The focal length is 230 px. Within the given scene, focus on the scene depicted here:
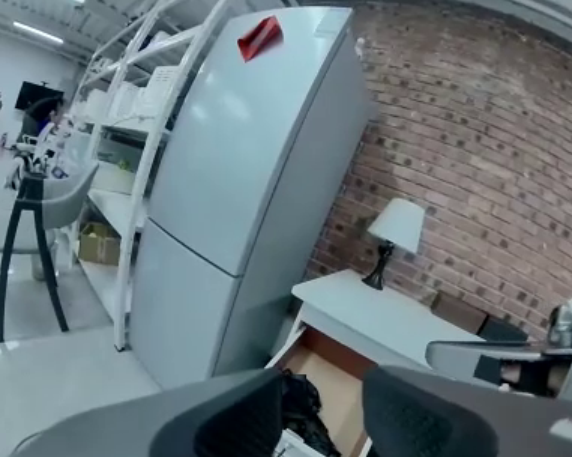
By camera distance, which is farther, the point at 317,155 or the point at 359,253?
the point at 359,253

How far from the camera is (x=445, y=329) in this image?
622 millimetres

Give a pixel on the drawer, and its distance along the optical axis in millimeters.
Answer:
(334,375), 577 millimeters

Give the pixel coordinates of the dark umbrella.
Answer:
[296, 399]

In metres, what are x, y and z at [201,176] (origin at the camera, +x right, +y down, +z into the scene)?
(-0.259, -0.161, 0.697)

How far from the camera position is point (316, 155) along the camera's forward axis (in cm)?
74.5

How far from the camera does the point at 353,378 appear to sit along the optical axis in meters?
0.570

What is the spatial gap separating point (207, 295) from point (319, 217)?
0.560 metres

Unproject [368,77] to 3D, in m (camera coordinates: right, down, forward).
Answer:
(0.423, -0.856, 1.109)

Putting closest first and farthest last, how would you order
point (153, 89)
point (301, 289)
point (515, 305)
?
point (301, 289) → point (515, 305) → point (153, 89)

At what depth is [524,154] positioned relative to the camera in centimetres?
69.4

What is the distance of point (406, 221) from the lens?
77.1 cm

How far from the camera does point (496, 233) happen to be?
29.21 inches

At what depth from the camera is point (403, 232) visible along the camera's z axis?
76.5 centimetres

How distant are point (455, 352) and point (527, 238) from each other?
107.1 cm

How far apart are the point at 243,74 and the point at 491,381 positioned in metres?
0.858

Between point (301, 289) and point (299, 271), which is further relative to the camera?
point (299, 271)

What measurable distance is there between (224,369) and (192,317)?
0.249 m

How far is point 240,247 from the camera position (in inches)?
24.09
